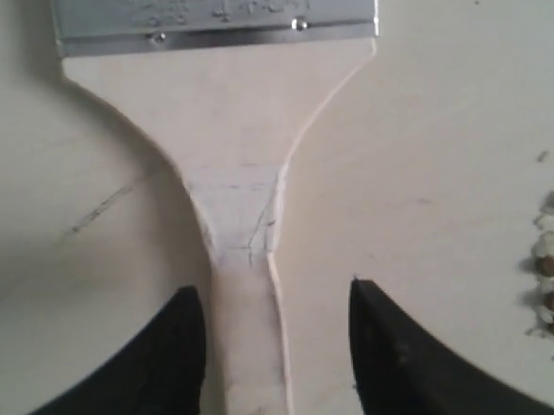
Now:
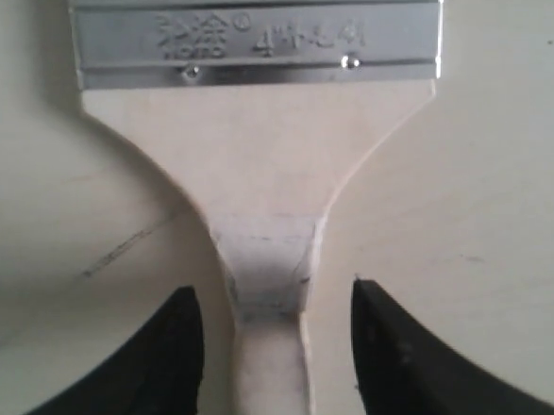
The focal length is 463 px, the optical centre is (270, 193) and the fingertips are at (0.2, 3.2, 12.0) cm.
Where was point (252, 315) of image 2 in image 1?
[226, 256]
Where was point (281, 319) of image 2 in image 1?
[252, 259]
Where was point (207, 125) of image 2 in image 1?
[176, 86]
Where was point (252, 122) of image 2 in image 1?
[216, 82]
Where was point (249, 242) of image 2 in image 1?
[220, 190]
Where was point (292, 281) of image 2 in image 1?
[259, 224]
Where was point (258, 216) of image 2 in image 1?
[226, 167]
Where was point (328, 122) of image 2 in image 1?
[283, 79]
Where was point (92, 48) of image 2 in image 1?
[70, 20]
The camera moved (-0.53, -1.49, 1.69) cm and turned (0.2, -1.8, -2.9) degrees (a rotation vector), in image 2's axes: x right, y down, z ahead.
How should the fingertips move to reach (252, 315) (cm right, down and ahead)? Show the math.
Same point in image 1: (226, 256)
Lens distortion: small
Without the rotation = (226, 256) rotated by (-0.2, 1.8, 2.9) degrees = (237, 256)
Shift in y = 256 - 315 = -59 px
Pixels from centre = 256 - 193 = 63 px
Depth = (focal length * move down - pixels from centre * move ahead) / shift = (463 * (-1.49) - 63 * 1.69) / (-59) = (-689.87 - 106.47) / (-59) = -796.34 / (-59) = 13.5 cm
Right of the camera = (x - centre x) * depth / focal length = (252 - 270) * 13.5 / 463 = -0.5 cm
Down from the camera = (y - centre y) * depth / focal length = (315 - 193) * 13.5 / 463 = 3.6 cm
Offset = (right, down, depth) - fingertips = (-0.5, 3.6, 13.5) - (0.2, 3.2, 12.0) = (-0.7, 0.4, 1.5) cm
Would closing now pinch that exact spot? maybe
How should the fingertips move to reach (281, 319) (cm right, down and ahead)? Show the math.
Same point in image 1: (252, 259)
Lens distortion: small
Without the rotation = (252, 259) rotated by (-0.2, 1.8, 2.9) degrees = (263, 260)
Shift in y = 260 - 319 = -59 px
Pixels from centre = 260 - 193 = 67 px
Depth = (focal length * move down - pixels from centre * move ahead) / shift = (463 * (-1.49) - 67 * 1.69) / (-59) = (-689.87 - 113.23) / (-59) = -803.1 / (-59) = 13.6 cm
Right of the camera = (x - centre x) * depth / focal length = (281 - 270) * 13.6 / 463 = 0.3 cm
Down from the camera = (y - centre y) * depth / focal length = (319 - 193) * 13.6 / 463 = 3.7 cm
Offset = (right, down, depth) - fingertips = (0.3, 3.7, 13.6) - (0.2, 3.2, 12.0) = (0.1, 0.5, 1.6) cm
Would closing now pinch that exact spot? maybe
